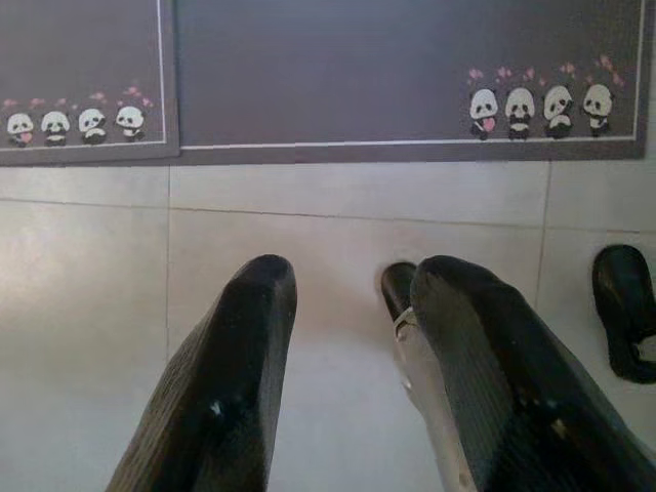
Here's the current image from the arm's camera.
the depth at the tiled floor at x=92, y=308 in centimeters? Tell me briefly.
Answer: About 70.9 cm.
Report the point-to-point distance between the tiled floor at x=92, y=308 and the spot at x=583, y=71. In centimeters, please. Tell me briefly.
Answer: About 84.4 cm apart.
what is distance of the spot at x=340, y=347 to the camera
In centimeters, please. Answer in a sentence.
Answer: It's 65.4 cm away.
